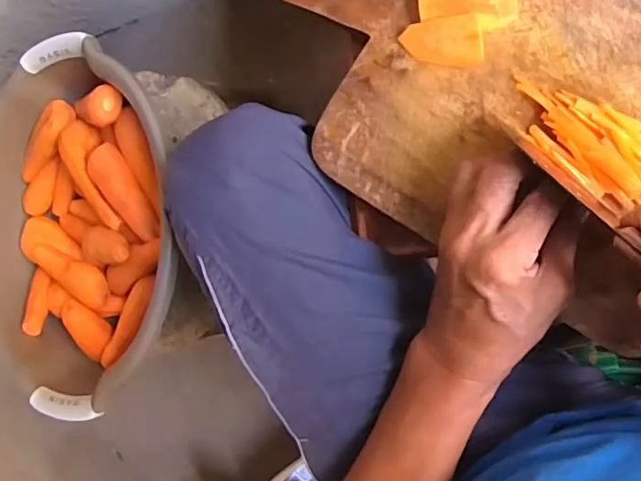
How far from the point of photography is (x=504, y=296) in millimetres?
300

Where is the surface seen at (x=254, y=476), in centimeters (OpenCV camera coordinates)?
(-15.3, 43.2, 101.0)

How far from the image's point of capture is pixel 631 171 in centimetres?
32.4

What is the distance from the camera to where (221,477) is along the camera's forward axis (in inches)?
40.84

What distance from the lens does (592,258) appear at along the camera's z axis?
344 millimetres

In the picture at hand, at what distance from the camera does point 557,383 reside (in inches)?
16.02

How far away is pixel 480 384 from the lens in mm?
336

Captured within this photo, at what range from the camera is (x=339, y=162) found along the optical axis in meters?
0.406

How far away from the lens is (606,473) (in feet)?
0.880

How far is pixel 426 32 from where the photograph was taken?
1.235 ft
